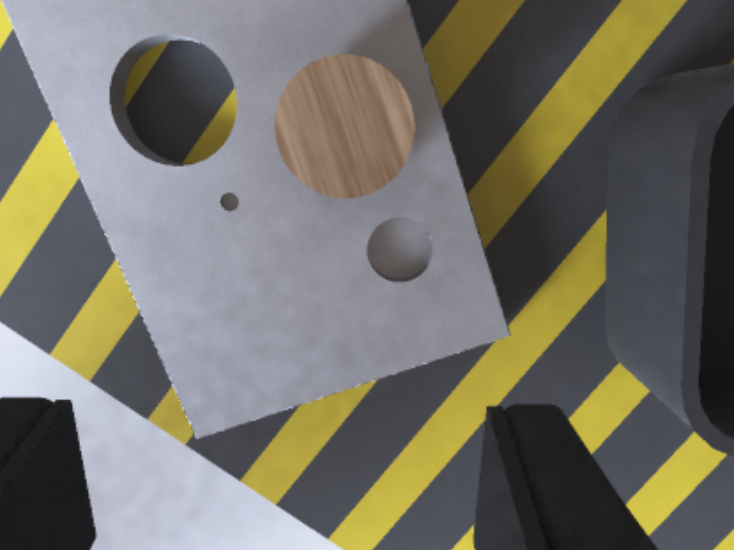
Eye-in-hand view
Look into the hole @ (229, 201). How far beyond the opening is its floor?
around 0.003 metres
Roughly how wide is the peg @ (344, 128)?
around 0.038 metres
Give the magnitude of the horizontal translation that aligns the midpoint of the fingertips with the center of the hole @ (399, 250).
around 0.022 metres
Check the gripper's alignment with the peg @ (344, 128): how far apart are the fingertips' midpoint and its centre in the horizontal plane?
around 0.043 metres
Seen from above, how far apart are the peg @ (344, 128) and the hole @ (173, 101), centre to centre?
around 0.055 metres
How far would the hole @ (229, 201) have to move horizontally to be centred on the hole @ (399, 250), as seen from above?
around 0.057 metres
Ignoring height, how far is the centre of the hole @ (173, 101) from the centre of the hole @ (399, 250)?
around 0.085 metres
